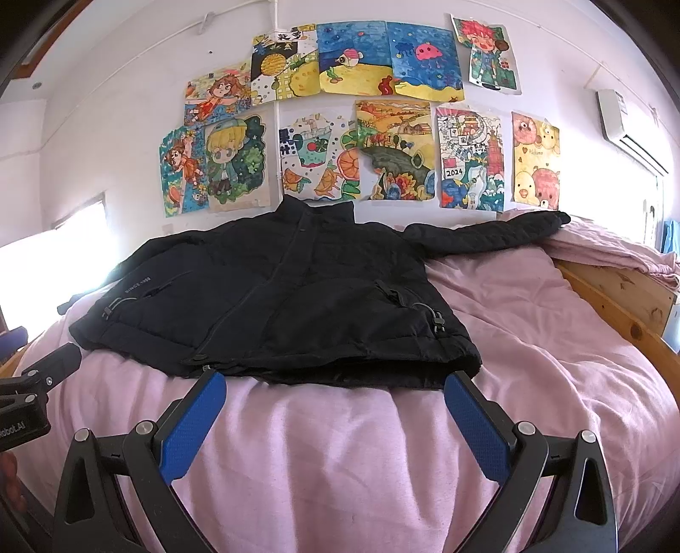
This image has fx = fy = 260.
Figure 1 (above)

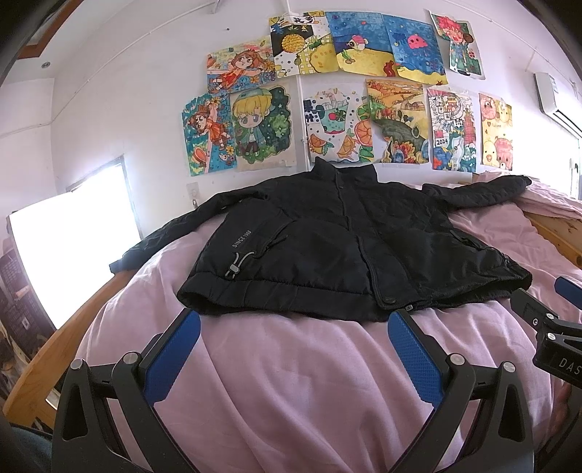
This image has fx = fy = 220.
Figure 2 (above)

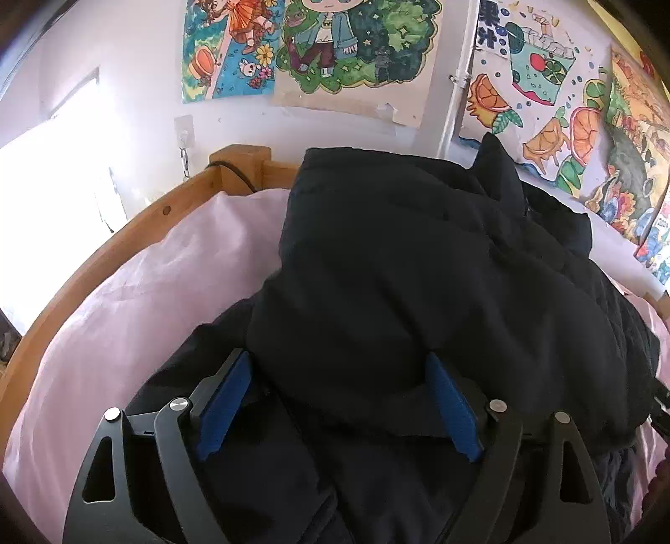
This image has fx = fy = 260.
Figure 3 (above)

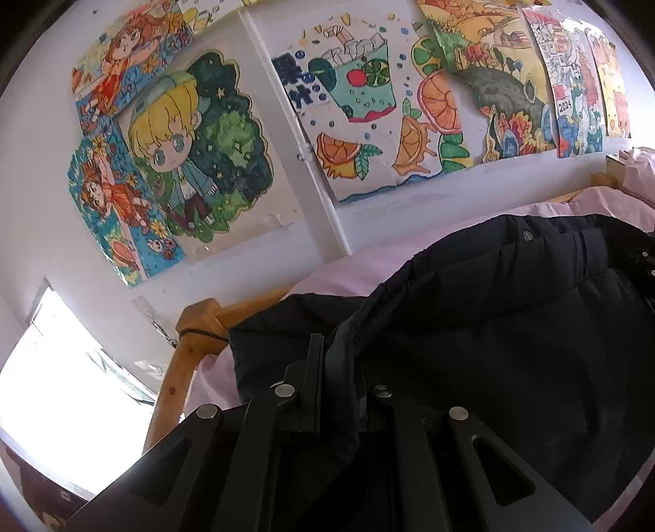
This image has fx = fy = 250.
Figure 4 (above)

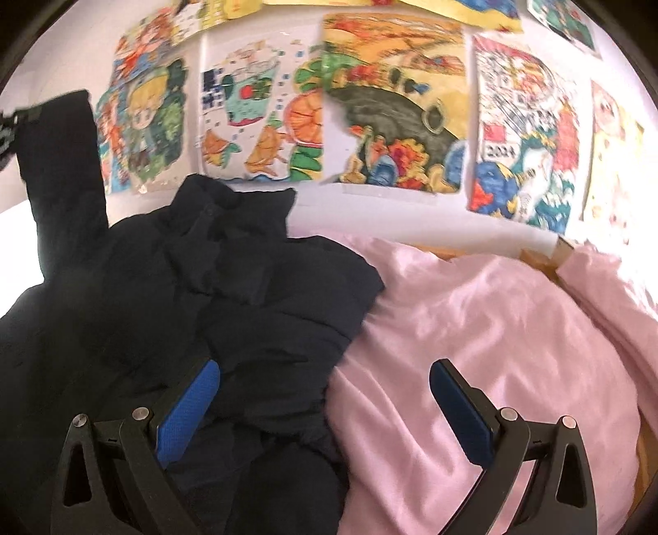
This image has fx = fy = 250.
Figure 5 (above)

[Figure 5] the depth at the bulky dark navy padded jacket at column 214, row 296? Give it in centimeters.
Somewhere near 23.2 cm.
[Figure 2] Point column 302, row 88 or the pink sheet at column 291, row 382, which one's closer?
The pink sheet at column 291, row 382 is closer.
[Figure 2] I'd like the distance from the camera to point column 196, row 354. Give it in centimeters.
I'd say 16.5 cm.
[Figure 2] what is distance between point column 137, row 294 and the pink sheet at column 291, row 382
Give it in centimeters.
About 21.6 cm.
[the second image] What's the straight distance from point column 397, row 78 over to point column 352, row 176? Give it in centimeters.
Best guess: 49.7 cm.
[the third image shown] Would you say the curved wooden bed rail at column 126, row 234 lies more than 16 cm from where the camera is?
Yes
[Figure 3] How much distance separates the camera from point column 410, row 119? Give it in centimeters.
I'd say 32.6 cm.
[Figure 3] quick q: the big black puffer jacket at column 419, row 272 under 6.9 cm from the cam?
No
